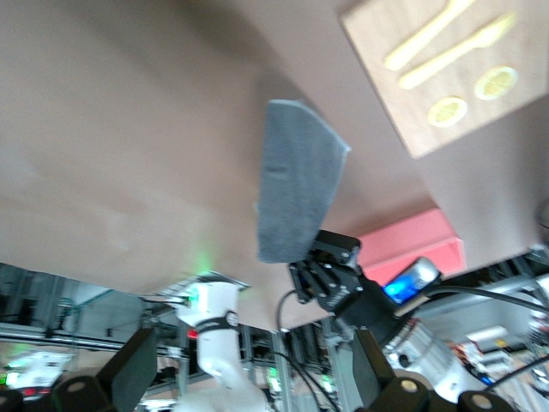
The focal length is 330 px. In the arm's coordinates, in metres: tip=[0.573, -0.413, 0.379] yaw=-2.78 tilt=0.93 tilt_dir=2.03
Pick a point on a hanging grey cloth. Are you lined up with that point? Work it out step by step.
Hanging grey cloth: pixel (296, 184)
Where the gripper would land if it went straight down: above the image
Error right in the image ~ 0.064 m
Error up in the image ~ -0.171 m
Image right, in the arm's axes = (cos(yaw), sin(yaw)) = (cos(-2.78), sin(-2.78)) = (-0.935, -0.354)
Image up, in the arm's axes = (-sin(yaw), cos(yaw)) = (0.354, -0.935)
Move = error right * image right + error up * image up = 0.064 * (-0.935, -0.354) + (-0.171) * (0.354, -0.935) = (-0.120, 0.137) m
Target = tip + move = (0.573, -0.413) + (-0.120, 0.137) = (0.453, -0.276) m
Distance to move = sqrt((-0.120)**2 + 0.137**2) = 0.182 m
Lined up (within 0.02 m)? 0.182 >= 0.02, so no
